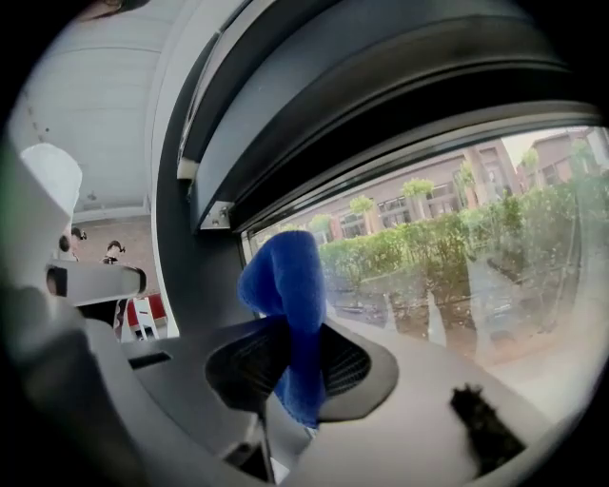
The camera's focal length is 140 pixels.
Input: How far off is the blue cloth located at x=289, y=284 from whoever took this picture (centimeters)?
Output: That's 9.1 cm.
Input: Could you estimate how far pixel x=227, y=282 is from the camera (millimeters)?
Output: 194 mm or so.
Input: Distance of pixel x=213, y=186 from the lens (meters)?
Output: Somewhere near 0.094 m.
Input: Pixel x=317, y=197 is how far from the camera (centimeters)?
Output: About 14.2 cm.
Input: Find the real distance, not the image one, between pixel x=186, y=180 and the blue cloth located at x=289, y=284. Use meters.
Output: About 0.209 m apart.
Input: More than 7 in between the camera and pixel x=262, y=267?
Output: no
